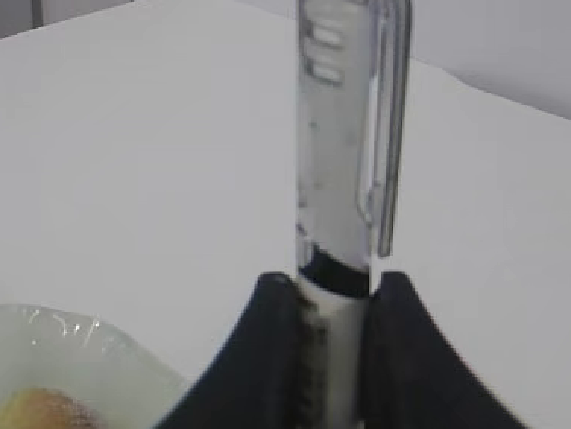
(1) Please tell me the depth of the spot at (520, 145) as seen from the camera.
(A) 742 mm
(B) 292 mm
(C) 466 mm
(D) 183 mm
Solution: (A)
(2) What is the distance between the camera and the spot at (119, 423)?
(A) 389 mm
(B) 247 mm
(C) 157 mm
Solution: (A)
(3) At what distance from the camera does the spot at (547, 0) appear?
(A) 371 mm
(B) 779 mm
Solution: (B)
